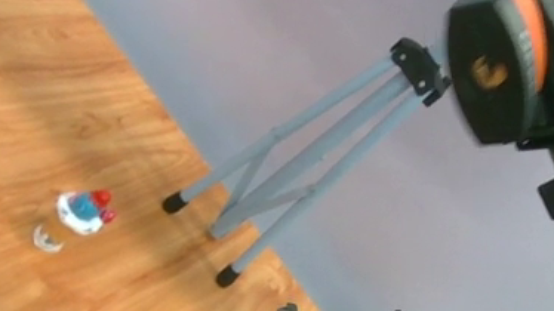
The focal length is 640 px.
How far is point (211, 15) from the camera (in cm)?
84.7
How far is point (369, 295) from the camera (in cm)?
90.5
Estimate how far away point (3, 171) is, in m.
0.563
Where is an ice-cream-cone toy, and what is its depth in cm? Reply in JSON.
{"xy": [77, 216], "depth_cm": 53.1}
